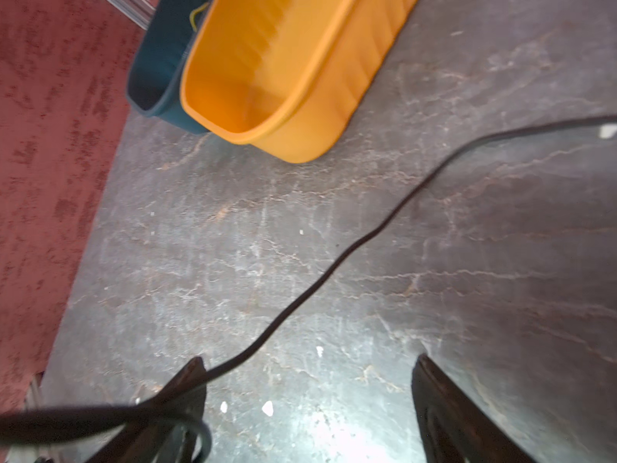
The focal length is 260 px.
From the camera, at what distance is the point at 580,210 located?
0.117 metres

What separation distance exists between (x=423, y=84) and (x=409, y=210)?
0.080 meters

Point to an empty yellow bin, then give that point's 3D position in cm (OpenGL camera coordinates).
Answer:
(281, 80), at (-2.7, 13.9, -25.2)

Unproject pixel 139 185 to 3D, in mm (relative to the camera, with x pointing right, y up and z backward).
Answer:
(-268, 69, -408)

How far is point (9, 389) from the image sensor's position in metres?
0.492

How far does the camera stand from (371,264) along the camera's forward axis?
16.7 centimetres

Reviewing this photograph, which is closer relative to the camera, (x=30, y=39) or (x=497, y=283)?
(x=497, y=283)

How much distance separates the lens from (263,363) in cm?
20.0

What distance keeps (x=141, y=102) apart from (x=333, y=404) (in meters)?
0.373

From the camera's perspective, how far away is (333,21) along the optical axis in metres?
0.135

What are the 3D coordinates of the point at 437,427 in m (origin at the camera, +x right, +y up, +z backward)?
(0.040, -0.057, -0.083)

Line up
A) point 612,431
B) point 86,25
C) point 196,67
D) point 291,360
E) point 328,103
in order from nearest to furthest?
point 612,431 → point 328,103 → point 291,360 → point 196,67 → point 86,25

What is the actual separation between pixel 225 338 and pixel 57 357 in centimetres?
44.4

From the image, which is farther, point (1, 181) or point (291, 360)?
point (1, 181)

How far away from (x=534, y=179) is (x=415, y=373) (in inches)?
4.22

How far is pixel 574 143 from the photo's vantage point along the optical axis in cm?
12.2

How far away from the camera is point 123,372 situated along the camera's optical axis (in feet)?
1.036

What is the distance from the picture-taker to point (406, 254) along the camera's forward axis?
0.512ft
